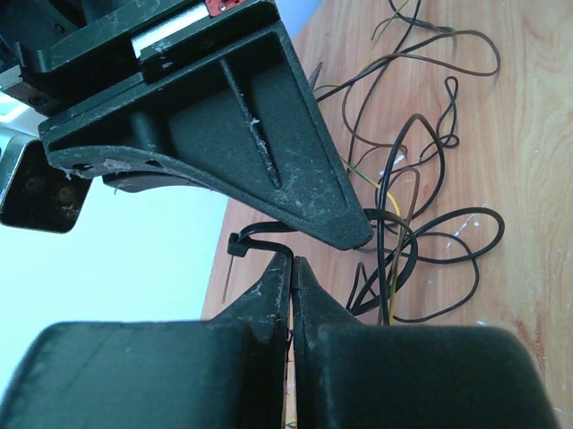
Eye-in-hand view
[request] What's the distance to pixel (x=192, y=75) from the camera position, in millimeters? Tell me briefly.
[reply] From the lens, pixel (x=192, y=75) is about 122 mm away.
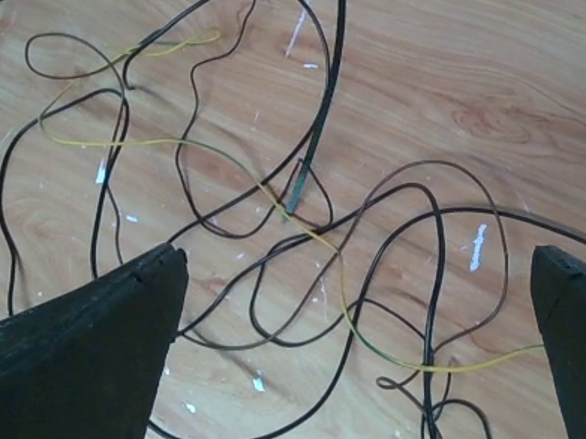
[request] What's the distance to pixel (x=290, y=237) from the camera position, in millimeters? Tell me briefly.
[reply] From the lens, pixel (x=290, y=237) is about 350 mm away.
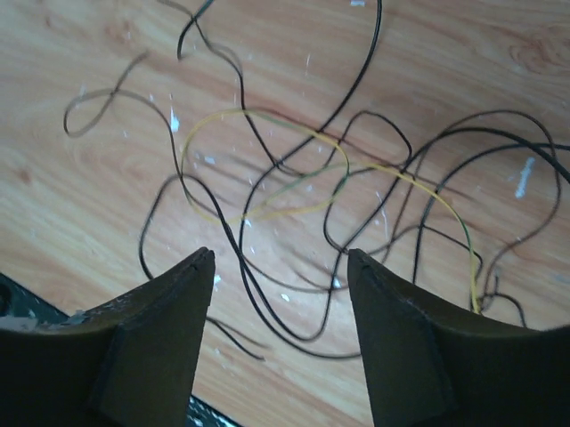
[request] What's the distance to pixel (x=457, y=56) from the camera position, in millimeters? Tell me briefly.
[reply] From the lens, pixel (x=457, y=56) is about 216 mm away.
